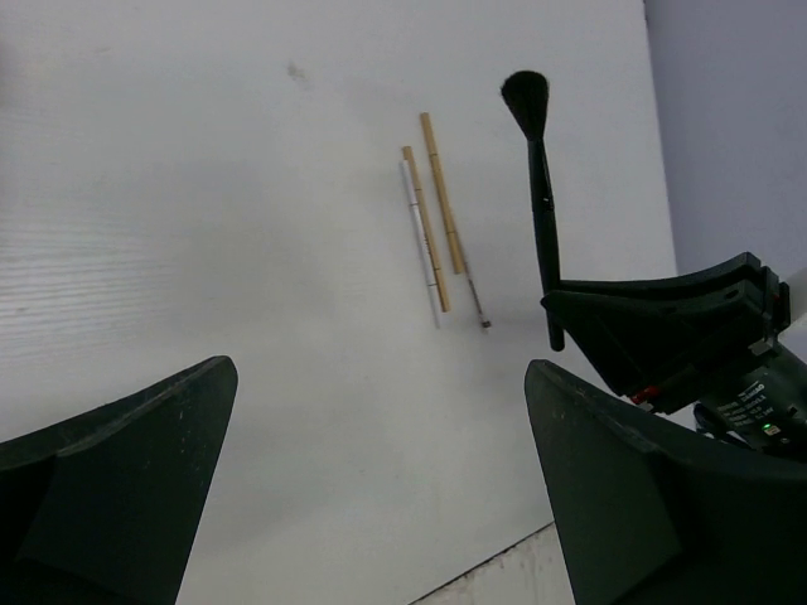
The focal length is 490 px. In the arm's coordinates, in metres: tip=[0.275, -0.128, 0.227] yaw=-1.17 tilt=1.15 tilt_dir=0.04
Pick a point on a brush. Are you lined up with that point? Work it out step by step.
Brush: pixel (542, 214)
Spot straight below the gripper: (185, 372)
Gap right in the picture ≈ 0.172 m
Gap up in the picture ≈ 0.101 m
Picture right, in the arm's axes = (cos(yaw), sin(yaw)) = (cos(-1.17), sin(-1.17)) = (0.390, -0.921)
Picture up, in the arm's axes = (-sin(yaw), cos(yaw)) = (0.921, 0.390)
Move = gap right × picture right + gap up × picture up = 0.172 × (0.390, -0.921) + 0.101 × (0.921, 0.390) = (0.160, -0.119) m
Goal = tip + move = (0.275, -0.128) + (0.160, -0.119) = (0.435, -0.247) m
Length of the move = √(0.160² + (-0.119)²) = 0.199 m
Lined up (within 0.02 m)? 0.199 ≥ 0.02, so no
